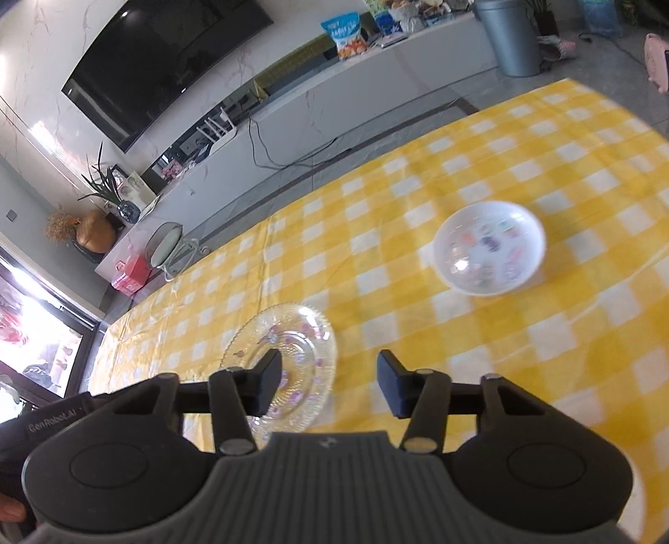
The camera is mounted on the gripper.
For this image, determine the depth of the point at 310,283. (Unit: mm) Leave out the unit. 339
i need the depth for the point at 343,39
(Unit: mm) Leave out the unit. 1228
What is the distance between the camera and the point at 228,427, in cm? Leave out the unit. 6.2
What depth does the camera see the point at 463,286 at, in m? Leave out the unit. 0.227
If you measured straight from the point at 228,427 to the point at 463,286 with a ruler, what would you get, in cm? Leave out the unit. 21.0
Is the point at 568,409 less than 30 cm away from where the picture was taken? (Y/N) Y
